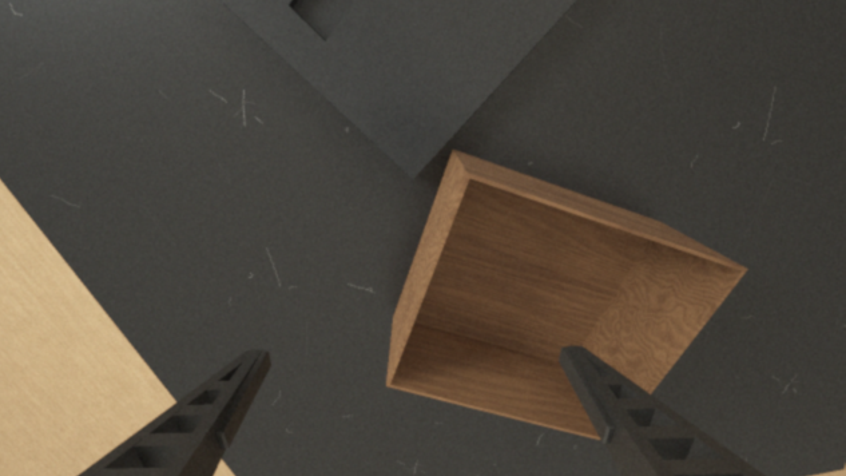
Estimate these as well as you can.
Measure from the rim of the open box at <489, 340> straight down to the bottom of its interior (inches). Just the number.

2.9

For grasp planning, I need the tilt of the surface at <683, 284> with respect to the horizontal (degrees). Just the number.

90

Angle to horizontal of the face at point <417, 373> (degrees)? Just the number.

90

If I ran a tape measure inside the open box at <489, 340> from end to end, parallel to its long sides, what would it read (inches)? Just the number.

5.8

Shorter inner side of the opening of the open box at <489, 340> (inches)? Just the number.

4.9

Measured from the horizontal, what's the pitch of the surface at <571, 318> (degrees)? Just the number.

0

